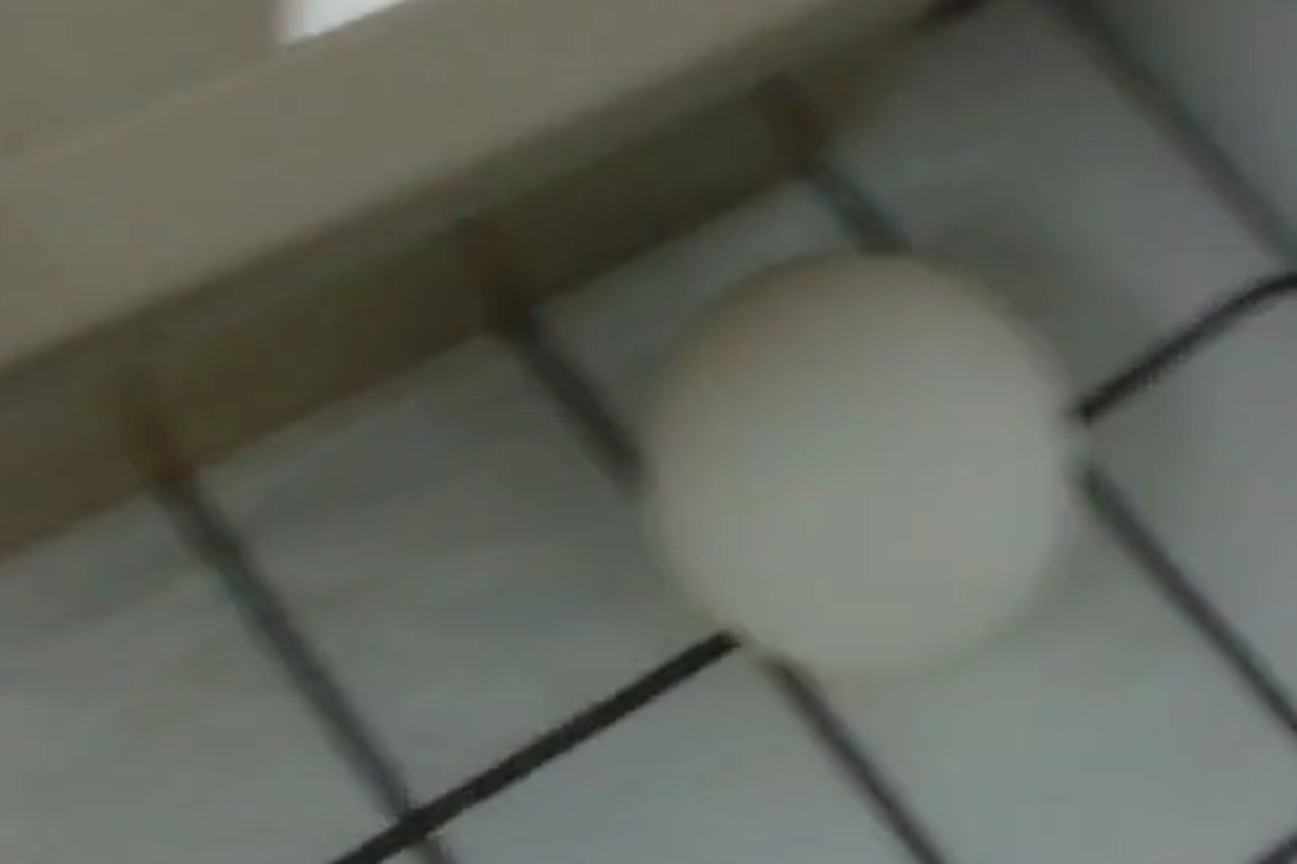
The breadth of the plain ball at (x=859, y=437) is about 45 mm.
